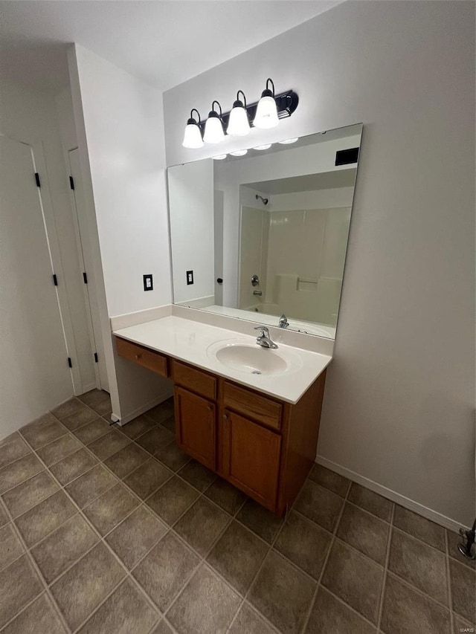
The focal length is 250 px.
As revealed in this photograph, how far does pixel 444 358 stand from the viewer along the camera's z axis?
1.15 meters

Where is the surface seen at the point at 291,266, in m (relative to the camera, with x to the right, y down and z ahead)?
(0.33, -0.31, 1.52)

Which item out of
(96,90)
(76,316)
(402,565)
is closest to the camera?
(402,565)

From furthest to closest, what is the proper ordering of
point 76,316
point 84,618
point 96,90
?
point 76,316 → point 96,90 → point 84,618

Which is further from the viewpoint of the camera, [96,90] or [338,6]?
[96,90]

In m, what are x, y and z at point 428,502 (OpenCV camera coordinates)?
(1.03, 1.00, 1.32)

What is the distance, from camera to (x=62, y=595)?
3.33 feet

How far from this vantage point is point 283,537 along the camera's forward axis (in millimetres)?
1249

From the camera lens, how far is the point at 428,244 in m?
1.10

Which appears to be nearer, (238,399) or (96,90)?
(238,399)

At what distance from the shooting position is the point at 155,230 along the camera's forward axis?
1.90 meters

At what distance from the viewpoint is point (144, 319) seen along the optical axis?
6.35 feet

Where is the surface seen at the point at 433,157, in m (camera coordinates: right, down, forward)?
(0.82, -0.67, 1.03)

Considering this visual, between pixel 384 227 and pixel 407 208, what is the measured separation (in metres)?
0.11

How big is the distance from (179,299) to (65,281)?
0.95 meters

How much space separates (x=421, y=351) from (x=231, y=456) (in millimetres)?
1114

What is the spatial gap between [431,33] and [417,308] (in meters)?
1.09

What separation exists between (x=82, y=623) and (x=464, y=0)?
2722 mm

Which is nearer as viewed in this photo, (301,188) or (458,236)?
(458,236)

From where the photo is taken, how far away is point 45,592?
1.03m

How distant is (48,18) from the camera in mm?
1149

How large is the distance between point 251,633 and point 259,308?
1490 millimetres

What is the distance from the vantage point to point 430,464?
1.28 meters
